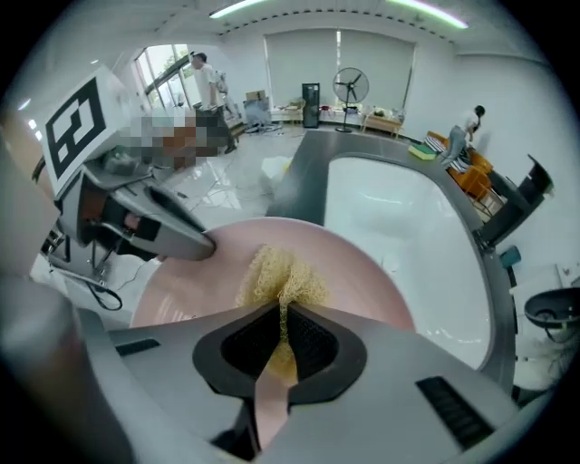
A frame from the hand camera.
Question: How far away from the viewer does the spot at pixel x=293, y=223 sit?
Answer: About 12.2 cm.

Question: Is the spot at pixel x=196, y=207 nearer to the point the photo was taken from than the spot at pixel x=323, y=246?
Answer: No.

Question: From the camera, how far is the sponge near x=281, y=271?
Answer: About 11.6 cm.

Question: The spot at pixel x=233, y=198 — depth?
Answer: About 144.1 cm.

Question: What distance separates the spot at pixel x=227, y=117 from the camera?
Answer: About 269.9 cm.

Question: How far into the scene is the spot at pixel x=305, y=256, counting from the camera?
Answer: About 12.2 cm.

Question: Compute the depth of the spot at pixel x=340, y=265 in camera coordinates.
Answer: About 11.7 cm.

Question: I want to know how far the spot at pixel x=233, y=198 is from the sponge near x=281, y=271.
Answer: About 151.7 cm.

